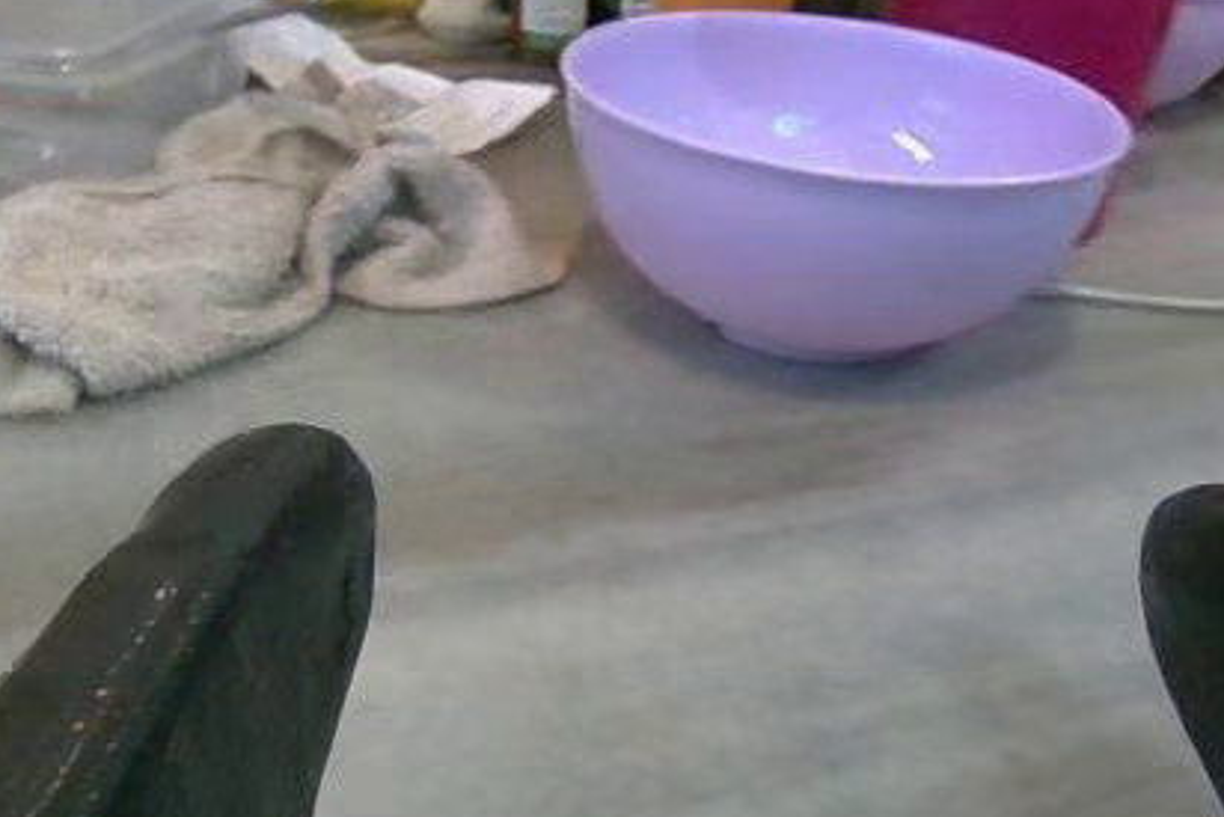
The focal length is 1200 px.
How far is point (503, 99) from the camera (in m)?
0.44
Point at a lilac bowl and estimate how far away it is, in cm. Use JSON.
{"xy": [845, 188], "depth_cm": 24.4}
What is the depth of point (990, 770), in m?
0.19
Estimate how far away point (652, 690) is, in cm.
19.9
